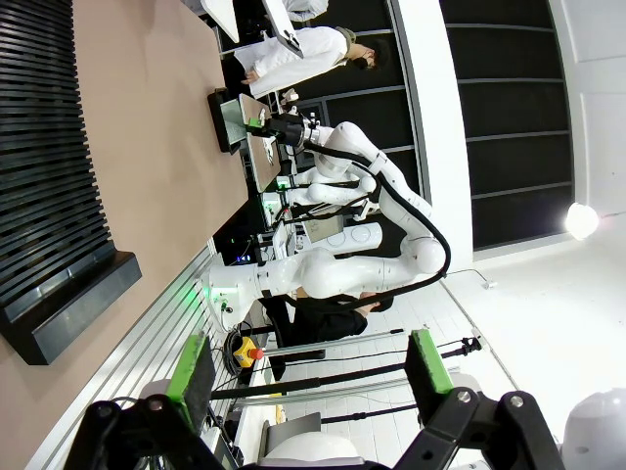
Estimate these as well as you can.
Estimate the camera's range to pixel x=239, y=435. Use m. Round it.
0.87 m
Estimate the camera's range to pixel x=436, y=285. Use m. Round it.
4.84 m
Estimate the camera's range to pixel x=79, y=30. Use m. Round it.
0.32 m
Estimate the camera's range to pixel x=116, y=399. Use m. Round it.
0.50 m
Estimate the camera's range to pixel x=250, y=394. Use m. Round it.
0.78 m
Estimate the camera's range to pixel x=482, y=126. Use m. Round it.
4.61 m
